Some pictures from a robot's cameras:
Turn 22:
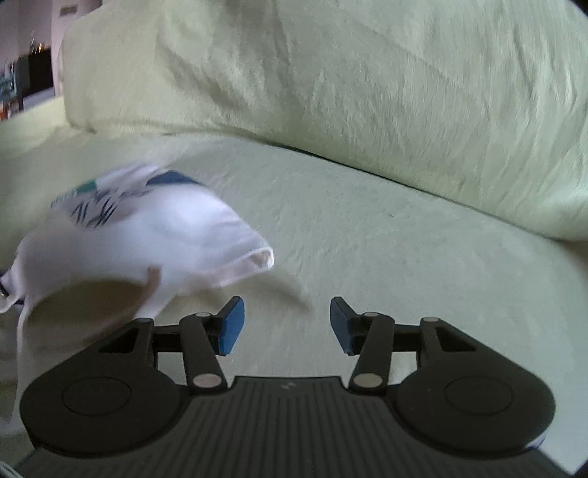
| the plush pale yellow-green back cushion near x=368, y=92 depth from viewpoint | 319 millimetres |
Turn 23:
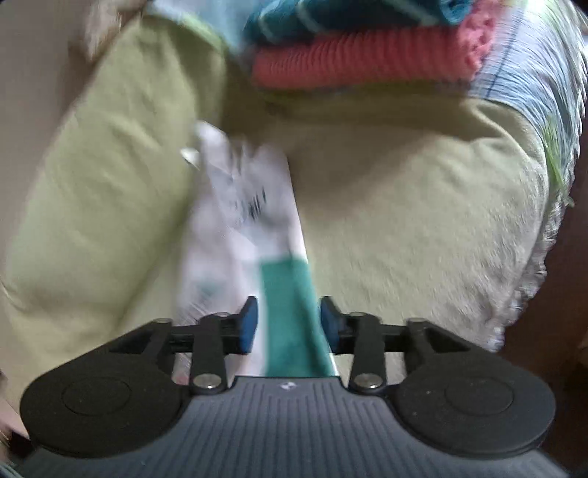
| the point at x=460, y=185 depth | 178 millimetres |
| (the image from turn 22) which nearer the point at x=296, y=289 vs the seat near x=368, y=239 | the point at x=296, y=289 |
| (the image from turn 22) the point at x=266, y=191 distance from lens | 301 millimetres |
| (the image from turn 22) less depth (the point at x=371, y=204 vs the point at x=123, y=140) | the point at x=371, y=204 |
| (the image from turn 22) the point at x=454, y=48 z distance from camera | 236 millimetres |
